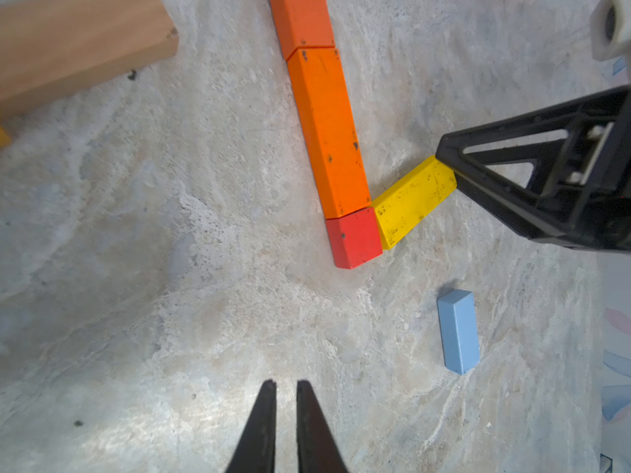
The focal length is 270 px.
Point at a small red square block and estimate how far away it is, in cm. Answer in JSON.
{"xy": [352, 230], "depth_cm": 16.1}
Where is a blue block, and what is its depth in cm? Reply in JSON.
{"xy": [460, 337], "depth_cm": 21.8}
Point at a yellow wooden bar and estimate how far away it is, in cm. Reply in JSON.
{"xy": [412, 198], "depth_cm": 18.6}
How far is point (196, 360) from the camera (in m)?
0.133
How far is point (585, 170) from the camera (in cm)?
13.4
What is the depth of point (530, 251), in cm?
31.0
